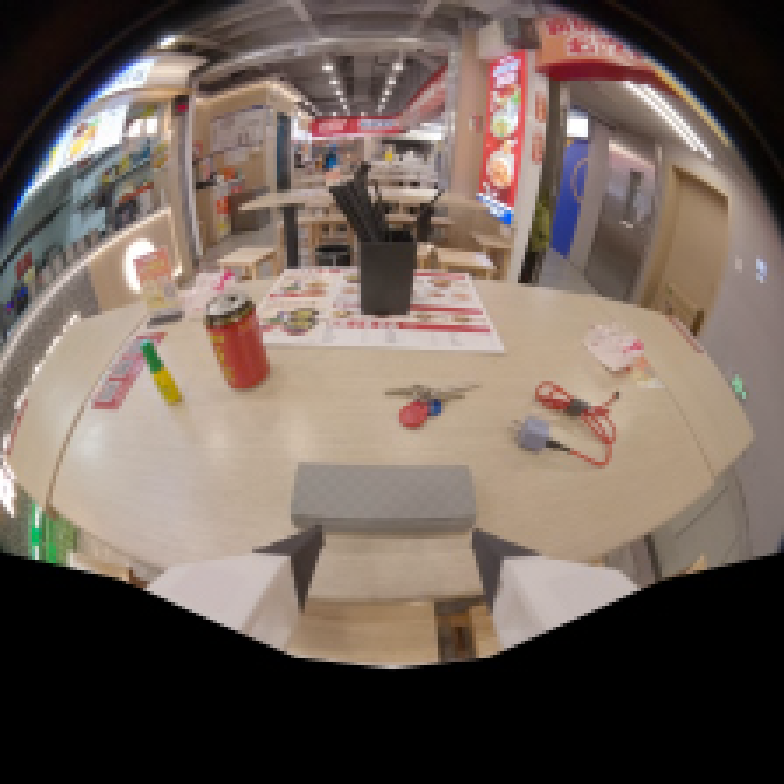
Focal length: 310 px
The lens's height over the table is 26 cm.
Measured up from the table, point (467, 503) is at 3 cm.
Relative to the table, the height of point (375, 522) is 2 cm.
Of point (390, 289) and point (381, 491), point (381, 491) is lower.
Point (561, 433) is 0 cm above the table.
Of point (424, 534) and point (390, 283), point (390, 283) is higher.
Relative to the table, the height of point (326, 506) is 3 cm.
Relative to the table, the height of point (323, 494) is 3 cm.
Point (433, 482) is 3 cm above the table.
